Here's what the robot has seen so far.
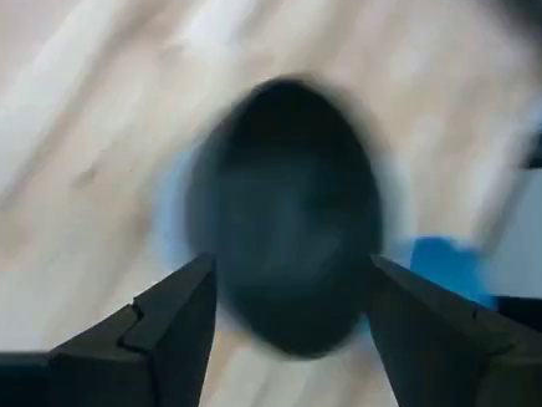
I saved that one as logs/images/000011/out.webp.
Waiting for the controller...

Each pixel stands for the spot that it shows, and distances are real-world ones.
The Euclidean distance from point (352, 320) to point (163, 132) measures 0.246m.
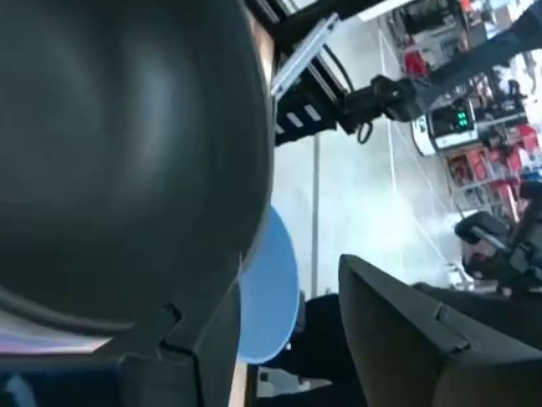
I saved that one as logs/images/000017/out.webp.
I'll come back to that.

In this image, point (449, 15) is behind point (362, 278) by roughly 4.740m.
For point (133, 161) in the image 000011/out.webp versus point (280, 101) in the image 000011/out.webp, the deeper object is point (133, 161) in the image 000011/out.webp.
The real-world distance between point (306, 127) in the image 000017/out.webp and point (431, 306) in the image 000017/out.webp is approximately 0.753m.
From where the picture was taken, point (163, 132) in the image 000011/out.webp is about 0.382m away.
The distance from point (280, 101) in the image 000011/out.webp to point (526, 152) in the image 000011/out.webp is 0.462m.
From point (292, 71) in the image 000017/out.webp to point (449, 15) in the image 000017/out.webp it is 5.131m.
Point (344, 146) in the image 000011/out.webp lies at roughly 0.269m from the camera.
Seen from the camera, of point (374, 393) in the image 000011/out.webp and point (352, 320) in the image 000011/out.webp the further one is point (374, 393) in the image 000011/out.webp.
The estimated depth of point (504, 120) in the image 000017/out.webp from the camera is 5.031m.
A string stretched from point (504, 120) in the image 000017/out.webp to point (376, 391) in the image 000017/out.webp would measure 5.804m.
